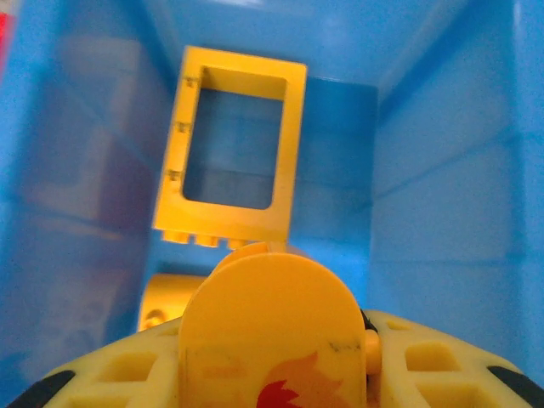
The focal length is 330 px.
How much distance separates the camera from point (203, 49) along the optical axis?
0.172 metres

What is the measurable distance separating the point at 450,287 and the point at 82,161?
137mm

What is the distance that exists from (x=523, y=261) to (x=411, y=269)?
0.203 feet

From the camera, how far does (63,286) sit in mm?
105

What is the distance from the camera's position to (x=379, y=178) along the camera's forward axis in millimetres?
194

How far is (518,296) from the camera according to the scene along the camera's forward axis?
92 millimetres

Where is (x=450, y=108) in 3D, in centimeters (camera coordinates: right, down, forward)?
(7.2, -3.9, 13.3)

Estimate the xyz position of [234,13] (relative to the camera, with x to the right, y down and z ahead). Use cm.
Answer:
(-2.0, -9.5, 16.4)

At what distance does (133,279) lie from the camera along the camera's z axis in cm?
16.4

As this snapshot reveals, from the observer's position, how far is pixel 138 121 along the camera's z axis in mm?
148

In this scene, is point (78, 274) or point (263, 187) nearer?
point (78, 274)

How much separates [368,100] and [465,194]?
4.26 inches

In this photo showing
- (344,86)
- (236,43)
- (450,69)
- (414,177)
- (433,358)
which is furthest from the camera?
(344,86)

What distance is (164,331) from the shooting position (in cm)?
7.7

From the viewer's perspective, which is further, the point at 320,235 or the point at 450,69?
the point at 320,235

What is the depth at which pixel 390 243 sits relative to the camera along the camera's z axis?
17.2 cm

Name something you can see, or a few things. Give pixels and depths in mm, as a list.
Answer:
- blue bin [442, 170]: 135 mm

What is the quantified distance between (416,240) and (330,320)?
9.9 cm
